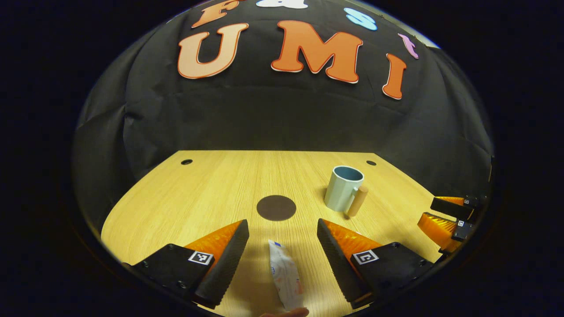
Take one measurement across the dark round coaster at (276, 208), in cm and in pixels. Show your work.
Actual size: about 9.6 cm
Edge pixels: (256, 208), (296, 208)
Apparent size = 296 - 256 = 40 px
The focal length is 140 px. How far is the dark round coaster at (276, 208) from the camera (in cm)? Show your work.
Distance = focal length * actual size / apparent size = 140 * 9.6 / 40 = 33.6 cm
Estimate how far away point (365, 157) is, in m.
0.696
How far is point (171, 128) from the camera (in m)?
0.523
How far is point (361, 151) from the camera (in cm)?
76.4
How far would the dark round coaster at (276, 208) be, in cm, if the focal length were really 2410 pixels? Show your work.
Distance = focal length * actual size / apparent size = 2410 * 9.6 / 40 = 578.4 cm
